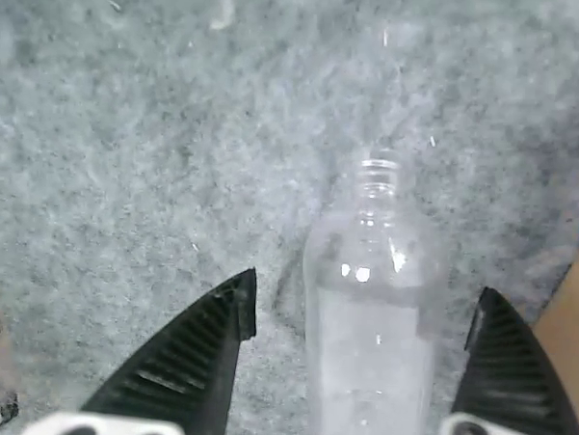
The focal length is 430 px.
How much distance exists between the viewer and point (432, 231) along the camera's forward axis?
144 mm

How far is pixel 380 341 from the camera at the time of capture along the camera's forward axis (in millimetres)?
156

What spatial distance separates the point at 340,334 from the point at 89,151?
10.6 centimetres

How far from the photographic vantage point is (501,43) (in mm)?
115

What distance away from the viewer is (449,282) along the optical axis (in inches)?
6.01

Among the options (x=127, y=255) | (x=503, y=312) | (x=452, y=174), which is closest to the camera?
(x=503, y=312)

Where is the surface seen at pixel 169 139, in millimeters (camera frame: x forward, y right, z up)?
(138, -38, 25)

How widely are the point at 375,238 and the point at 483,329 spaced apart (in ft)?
0.162

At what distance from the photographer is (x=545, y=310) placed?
0.490ft

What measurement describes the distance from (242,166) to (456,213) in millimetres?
71

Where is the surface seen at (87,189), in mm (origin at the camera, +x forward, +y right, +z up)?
(151, -69, 10)

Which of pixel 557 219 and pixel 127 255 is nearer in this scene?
pixel 557 219

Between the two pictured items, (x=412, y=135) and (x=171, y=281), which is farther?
(x=171, y=281)

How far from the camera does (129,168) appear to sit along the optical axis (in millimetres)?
145

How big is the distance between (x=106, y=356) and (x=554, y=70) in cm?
19.5

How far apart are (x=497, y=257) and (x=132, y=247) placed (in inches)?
5.07

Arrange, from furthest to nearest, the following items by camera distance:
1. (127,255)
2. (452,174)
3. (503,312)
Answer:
(127,255)
(452,174)
(503,312)

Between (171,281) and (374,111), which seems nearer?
(374,111)

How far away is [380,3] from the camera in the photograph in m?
0.114

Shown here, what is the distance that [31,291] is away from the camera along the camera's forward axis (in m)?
0.178

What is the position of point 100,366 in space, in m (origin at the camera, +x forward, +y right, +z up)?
(0.193, -0.082, -0.065)

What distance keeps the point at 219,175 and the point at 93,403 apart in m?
0.079

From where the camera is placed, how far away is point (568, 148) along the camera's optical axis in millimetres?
126
